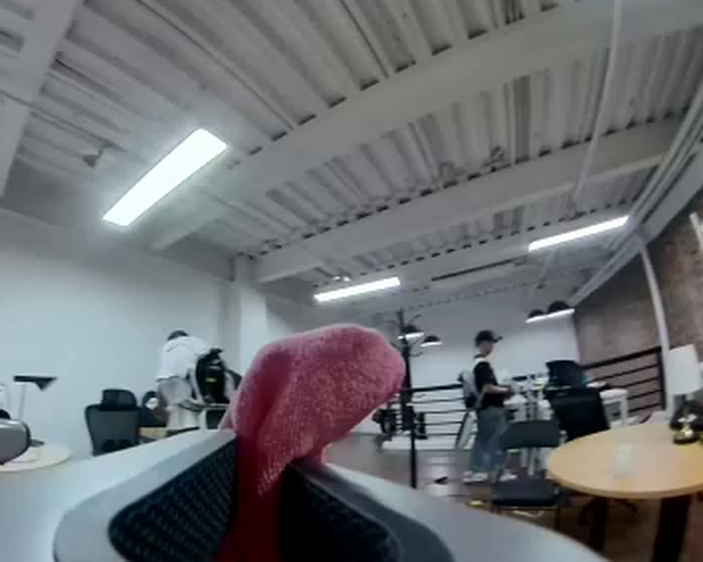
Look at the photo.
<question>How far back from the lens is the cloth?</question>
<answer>The cloth has a depth from the camera of 10.5 centimetres.</answer>
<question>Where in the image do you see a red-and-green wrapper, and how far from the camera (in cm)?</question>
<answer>I don't see the red-and-green wrapper anywhere in the frame.</answer>
